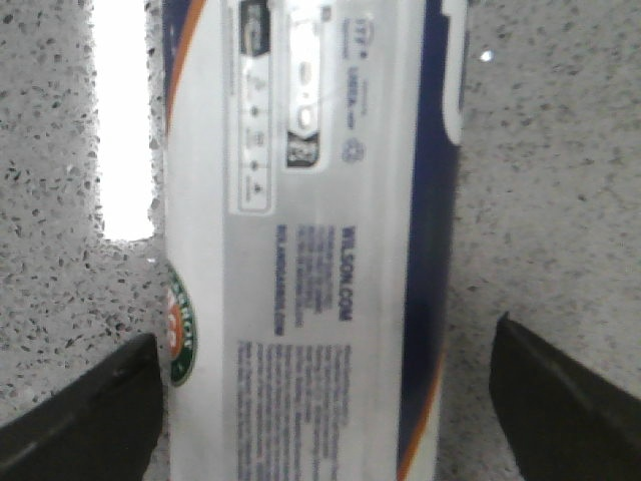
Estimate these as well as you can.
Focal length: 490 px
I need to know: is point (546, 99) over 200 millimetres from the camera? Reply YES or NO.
NO
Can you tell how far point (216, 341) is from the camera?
about 83 millimetres
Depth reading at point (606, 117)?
about 166 millimetres
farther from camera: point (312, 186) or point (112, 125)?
point (112, 125)
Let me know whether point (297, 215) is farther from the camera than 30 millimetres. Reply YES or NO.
YES
